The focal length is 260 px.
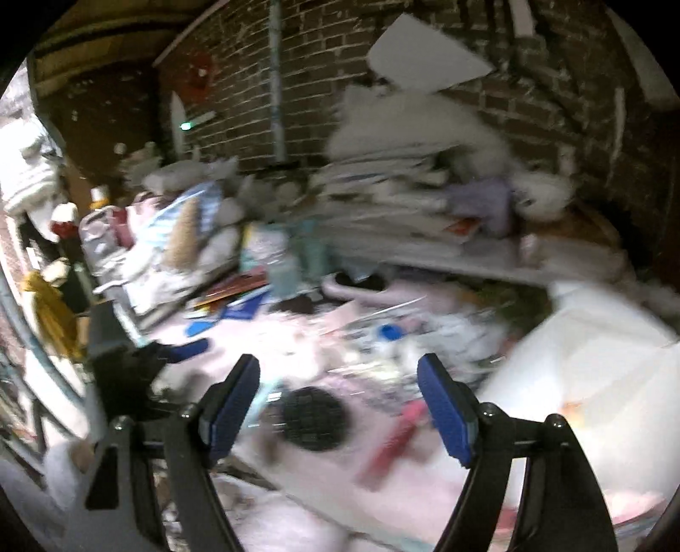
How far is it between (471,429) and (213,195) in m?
0.452

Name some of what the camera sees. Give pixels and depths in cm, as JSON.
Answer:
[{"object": "pink tube", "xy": [397, 437], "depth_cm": 20.7}, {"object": "black compact", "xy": [314, 418], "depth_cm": 21.5}]

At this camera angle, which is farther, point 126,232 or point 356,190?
point 126,232

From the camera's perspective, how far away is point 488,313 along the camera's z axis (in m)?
0.324

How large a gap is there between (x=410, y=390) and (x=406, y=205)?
0.267 m

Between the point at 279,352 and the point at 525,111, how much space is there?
0.696 m

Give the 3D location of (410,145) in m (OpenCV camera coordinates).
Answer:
(0.126, -0.252, 0.403)

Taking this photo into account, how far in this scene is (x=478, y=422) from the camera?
0.068 m

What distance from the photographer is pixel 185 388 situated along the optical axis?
0.261 m

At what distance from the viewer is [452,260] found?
0.319 metres

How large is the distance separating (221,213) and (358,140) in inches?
11.27

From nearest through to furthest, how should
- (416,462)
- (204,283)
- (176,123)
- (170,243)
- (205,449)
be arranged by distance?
(205,449) → (416,462) → (170,243) → (204,283) → (176,123)

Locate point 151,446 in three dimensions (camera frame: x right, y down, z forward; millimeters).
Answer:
(-62, 52, 57)

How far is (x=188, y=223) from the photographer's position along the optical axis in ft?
1.070

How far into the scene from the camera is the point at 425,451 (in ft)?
0.643

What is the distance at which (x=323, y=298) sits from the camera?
15.71 inches

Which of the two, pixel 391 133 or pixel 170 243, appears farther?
pixel 391 133

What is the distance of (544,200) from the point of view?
25.1cm
